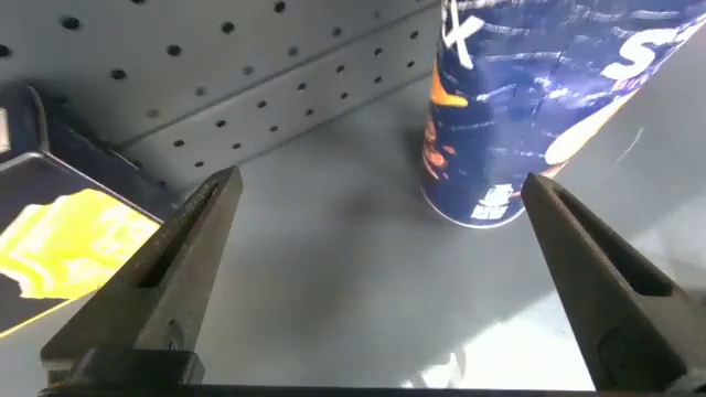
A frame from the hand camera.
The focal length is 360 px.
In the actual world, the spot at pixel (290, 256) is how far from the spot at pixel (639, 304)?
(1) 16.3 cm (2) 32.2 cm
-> 1
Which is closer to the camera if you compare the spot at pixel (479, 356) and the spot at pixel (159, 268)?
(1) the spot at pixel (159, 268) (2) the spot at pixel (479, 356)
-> 1
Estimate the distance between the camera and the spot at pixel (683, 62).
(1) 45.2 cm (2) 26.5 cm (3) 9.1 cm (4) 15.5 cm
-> 2
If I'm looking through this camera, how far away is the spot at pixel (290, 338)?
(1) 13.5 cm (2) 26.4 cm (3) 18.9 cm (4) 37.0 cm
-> 3
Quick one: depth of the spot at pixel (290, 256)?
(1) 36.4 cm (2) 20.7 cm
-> 2
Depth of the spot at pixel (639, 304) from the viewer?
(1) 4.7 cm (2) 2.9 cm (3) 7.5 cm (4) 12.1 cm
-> 3
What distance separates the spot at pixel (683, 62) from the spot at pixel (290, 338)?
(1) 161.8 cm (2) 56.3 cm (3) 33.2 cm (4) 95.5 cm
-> 3
